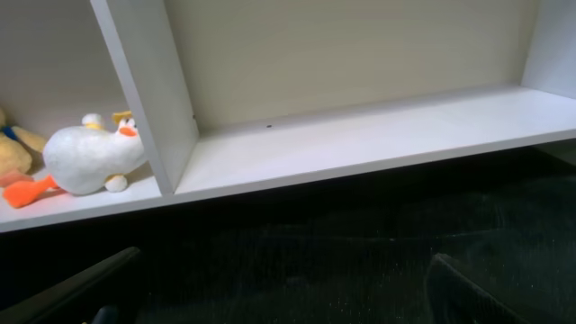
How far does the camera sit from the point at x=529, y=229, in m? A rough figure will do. Roughly 0.30 m
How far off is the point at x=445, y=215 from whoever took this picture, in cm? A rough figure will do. Roughly 33 cm
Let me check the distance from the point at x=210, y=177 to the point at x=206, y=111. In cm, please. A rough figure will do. Roughly 15 cm
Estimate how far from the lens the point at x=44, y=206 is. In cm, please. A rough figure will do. Roughly 31 cm
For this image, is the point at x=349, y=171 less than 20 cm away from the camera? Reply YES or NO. NO
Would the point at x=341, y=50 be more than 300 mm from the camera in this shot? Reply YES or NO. YES
